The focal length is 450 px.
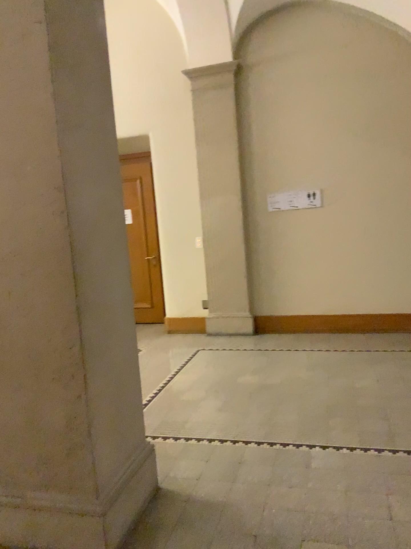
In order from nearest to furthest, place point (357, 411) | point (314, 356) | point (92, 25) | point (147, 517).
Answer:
point (92, 25) → point (147, 517) → point (357, 411) → point (314, 356)

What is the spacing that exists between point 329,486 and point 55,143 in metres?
2.14

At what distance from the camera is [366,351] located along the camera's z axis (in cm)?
459

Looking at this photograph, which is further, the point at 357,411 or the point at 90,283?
the point at 357,411

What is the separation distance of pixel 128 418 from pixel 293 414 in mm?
1504

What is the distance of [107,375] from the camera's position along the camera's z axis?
211 cm

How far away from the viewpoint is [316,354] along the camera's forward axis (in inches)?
183

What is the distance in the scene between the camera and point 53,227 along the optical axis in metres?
1.90

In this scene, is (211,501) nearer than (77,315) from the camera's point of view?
No

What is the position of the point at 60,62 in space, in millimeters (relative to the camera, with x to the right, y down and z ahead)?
(-600, -854, 1882)

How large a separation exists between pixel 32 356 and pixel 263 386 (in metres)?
2.34

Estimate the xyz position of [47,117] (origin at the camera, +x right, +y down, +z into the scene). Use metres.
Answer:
(-0.64, -0.61, 1.84)

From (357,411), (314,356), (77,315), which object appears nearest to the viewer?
(77,315)

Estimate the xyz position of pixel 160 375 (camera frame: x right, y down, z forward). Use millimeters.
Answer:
(-418, 1013, 4312)

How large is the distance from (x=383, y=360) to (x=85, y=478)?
10.4 ft

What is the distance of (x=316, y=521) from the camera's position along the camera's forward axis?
2121 millimetres

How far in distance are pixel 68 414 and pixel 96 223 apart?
2.81 ft

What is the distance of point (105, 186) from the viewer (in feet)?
7.17

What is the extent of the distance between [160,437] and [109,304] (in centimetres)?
133

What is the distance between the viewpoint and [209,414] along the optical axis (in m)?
3.38

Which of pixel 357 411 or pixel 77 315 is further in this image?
pixel 357 411

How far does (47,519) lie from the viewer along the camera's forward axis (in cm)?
206

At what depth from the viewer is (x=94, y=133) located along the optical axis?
2.08m
